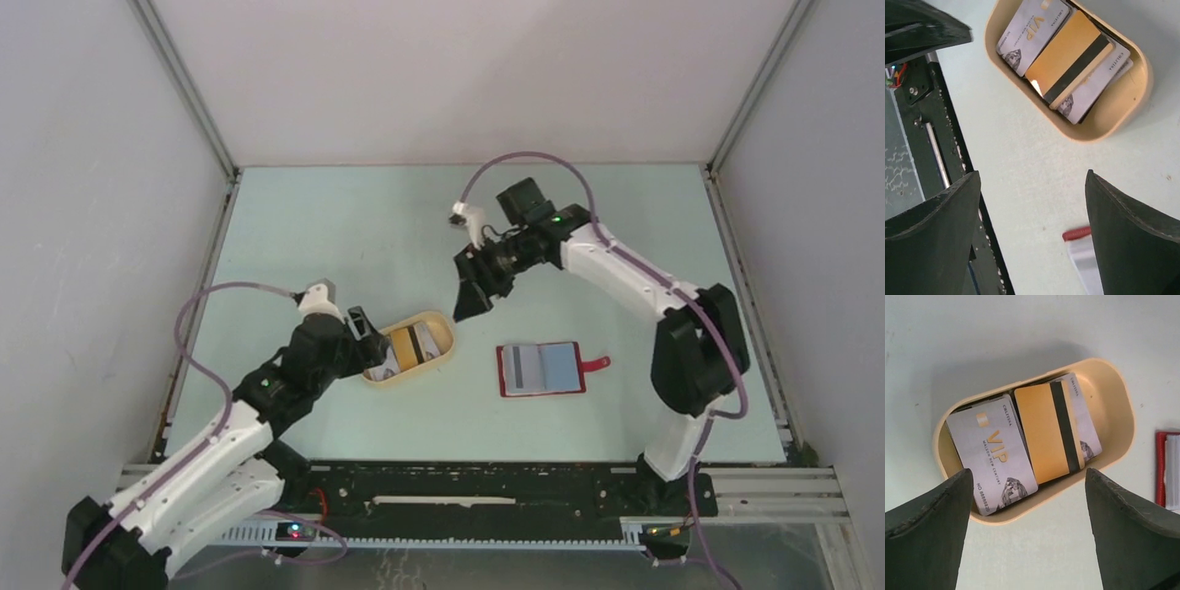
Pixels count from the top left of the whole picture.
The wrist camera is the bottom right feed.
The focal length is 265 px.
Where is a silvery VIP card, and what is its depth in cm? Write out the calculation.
Position in the image: (993, 456)
Edges: (975, 405), (1008, 505)
Size in pixels = √((1008 - 975)² + (505 - 405)²) = 105 px
True size ≈ 8.7 cm
Depth = focal length × true size / size in pixels = 265 × 8.7 / 105 = 22.0 cm
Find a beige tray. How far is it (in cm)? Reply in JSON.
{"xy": [1121, 412], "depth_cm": 27.3}
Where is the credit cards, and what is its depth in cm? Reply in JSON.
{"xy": [1049, 433], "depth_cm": 24.0}
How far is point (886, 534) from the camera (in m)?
0.063
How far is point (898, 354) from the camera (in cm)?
21.3
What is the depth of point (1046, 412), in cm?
23.8
